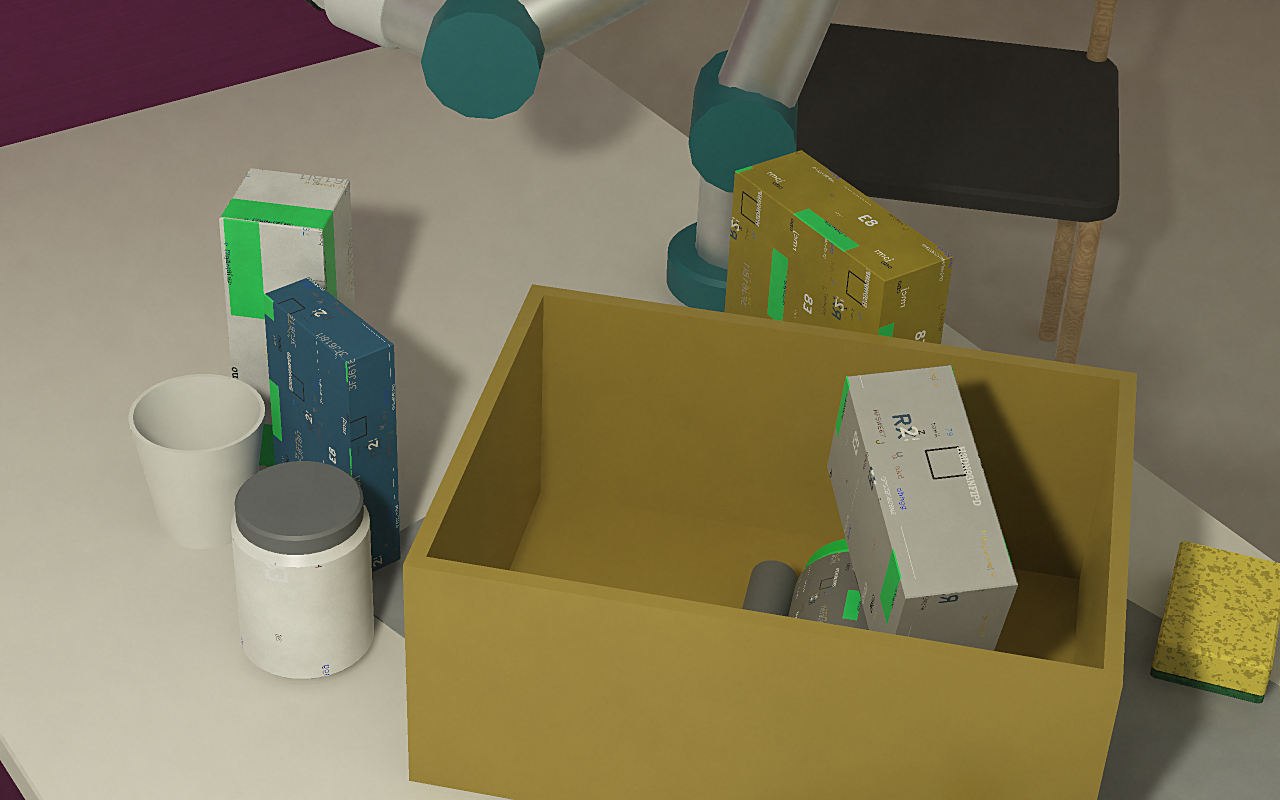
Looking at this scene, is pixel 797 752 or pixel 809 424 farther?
pixel 809 424

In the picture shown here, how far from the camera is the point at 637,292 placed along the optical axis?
1.804 m

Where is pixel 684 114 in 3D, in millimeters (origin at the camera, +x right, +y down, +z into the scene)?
(76, -488, 3822)

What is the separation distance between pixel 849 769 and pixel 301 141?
93.3 cm

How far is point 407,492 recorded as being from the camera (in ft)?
5.191

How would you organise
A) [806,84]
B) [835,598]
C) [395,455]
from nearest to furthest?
1. [835,598]
2. [395,455]
3. [806,84]

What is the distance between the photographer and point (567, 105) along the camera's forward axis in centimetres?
205.4

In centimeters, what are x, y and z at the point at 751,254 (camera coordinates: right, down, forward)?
(7.9, -10.3, 158.7)

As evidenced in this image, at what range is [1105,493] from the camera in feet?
4.603

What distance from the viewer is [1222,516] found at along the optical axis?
9.771 feet

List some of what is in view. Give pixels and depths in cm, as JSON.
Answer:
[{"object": "sponge", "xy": [1219, 623], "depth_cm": 145.2}, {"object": "jar", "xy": [303, 569], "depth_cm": 136.3}]

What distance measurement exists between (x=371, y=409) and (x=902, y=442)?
0.348 metres

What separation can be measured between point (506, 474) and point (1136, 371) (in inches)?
77.57

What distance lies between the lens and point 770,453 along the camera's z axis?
4.986 ft

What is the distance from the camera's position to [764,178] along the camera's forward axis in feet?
5.131

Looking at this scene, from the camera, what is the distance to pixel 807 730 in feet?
4.142

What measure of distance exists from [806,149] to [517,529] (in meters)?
1.378

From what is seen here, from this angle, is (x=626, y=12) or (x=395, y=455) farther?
(x=626, y=12)
